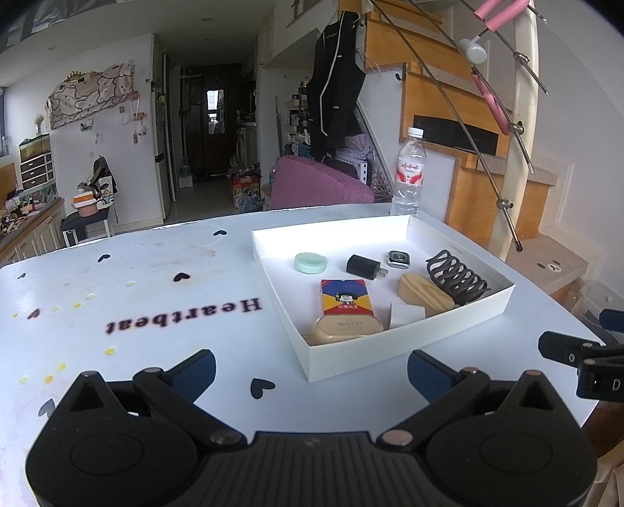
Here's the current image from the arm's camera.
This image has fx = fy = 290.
* **sensor-to-mint round tin distance:** 42.4 cm
* **closer one (the black charger plug, the spot at pixel <293, 216>):** the black charger plug
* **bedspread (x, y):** can't see any bedspread
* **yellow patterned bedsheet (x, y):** not found
* **lens-to-red card box distance:** 33.5 cm
* **pixel of the tan case:** <346, 329>
